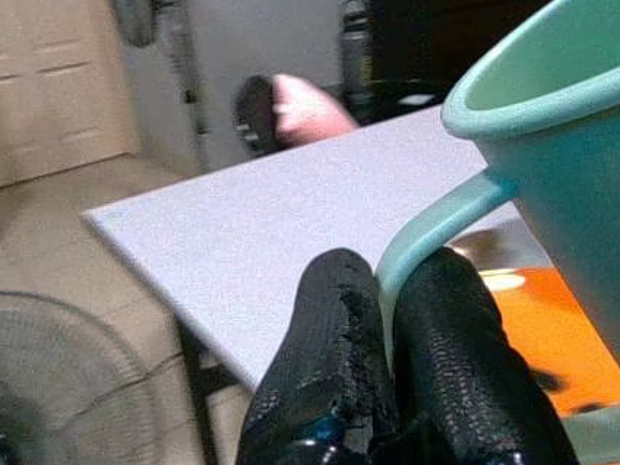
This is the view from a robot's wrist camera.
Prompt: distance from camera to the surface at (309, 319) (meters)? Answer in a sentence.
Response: The depth of the surface at (309, 319) is 0.07 m.

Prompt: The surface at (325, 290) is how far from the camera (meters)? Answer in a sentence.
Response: Measured from the camera, the surface at (325, 290) is 0.08 m away.

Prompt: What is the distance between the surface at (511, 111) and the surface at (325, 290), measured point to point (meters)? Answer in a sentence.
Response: The real-world distance between the surface at (511, 111) and the surface at (325, 290) is approximately 0.03 m.

